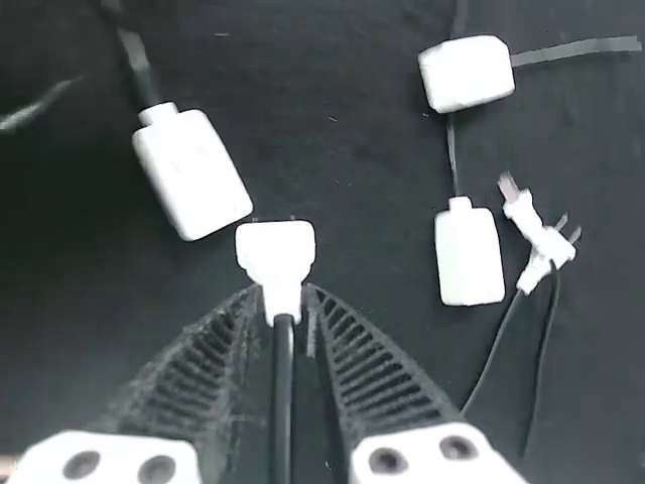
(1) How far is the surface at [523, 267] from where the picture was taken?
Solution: 28.3 cm
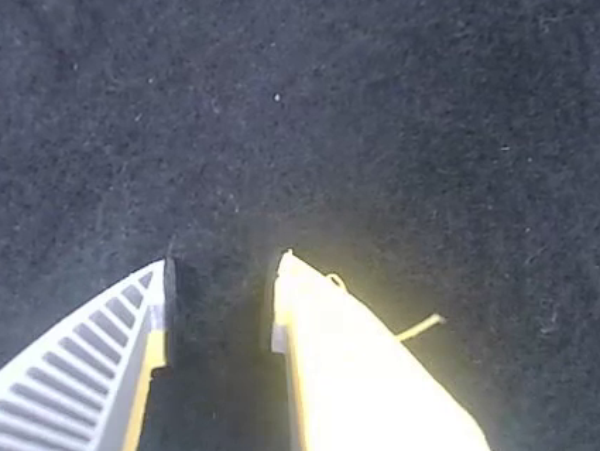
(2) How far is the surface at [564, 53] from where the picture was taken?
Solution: 13.4 cm
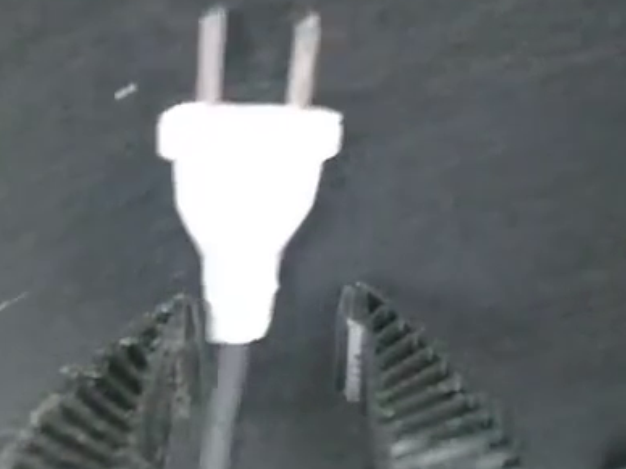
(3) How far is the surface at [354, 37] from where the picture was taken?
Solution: 10.8 cm
